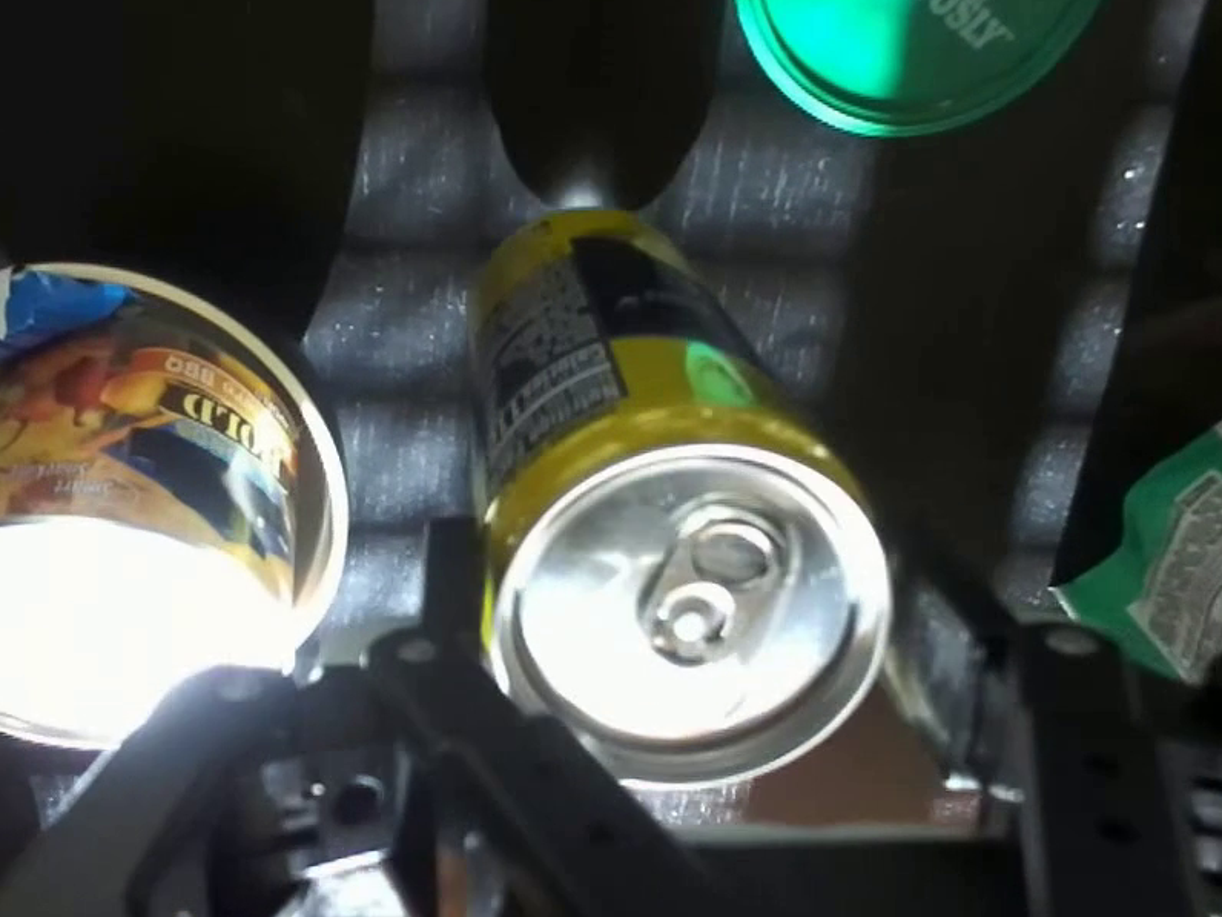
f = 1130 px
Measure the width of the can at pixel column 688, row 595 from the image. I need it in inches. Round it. 2 in wide.
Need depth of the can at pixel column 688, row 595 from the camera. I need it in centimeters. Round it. 15 cm or so.
